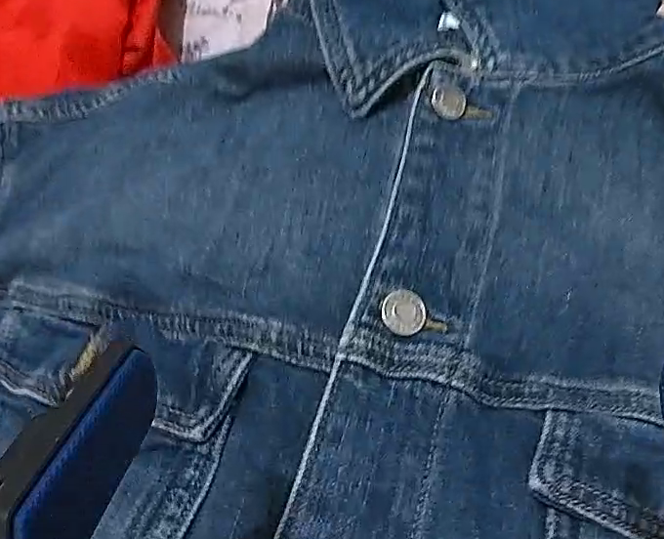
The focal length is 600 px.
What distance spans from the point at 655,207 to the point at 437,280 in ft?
0.336

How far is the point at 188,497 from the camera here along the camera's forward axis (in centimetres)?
18.0

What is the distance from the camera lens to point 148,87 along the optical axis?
0.321 meters

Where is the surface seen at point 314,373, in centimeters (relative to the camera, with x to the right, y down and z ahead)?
(-0.6, 3.5, 20.1)

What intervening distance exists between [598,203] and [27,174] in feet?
0.950

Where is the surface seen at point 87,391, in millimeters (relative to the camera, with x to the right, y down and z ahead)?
(-42, 22, 97)

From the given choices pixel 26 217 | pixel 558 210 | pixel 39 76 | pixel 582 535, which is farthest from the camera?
pixel 39 76

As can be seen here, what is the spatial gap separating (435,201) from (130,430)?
0.161 metres

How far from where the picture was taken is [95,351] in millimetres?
221

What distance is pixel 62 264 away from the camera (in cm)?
25.8

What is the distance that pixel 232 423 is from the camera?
0.195 m

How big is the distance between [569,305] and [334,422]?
0.094 m

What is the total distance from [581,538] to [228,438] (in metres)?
0.115

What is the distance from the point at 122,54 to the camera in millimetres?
338

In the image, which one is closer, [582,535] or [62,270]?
[582,535]

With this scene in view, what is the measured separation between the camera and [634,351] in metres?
0.195

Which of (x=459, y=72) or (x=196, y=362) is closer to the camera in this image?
(x=196, y=362)

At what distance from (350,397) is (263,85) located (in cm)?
17.0

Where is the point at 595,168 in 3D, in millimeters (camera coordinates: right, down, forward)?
(112, -41, 236)

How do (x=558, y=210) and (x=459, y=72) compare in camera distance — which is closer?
(x=558, y=210)

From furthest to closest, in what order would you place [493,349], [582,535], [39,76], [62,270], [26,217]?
1. [39,76]
2. [26,217]
3. [62,270]
4. [493,349]
5. [582,535]

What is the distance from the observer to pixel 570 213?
0.745 ft

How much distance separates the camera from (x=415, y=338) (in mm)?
204
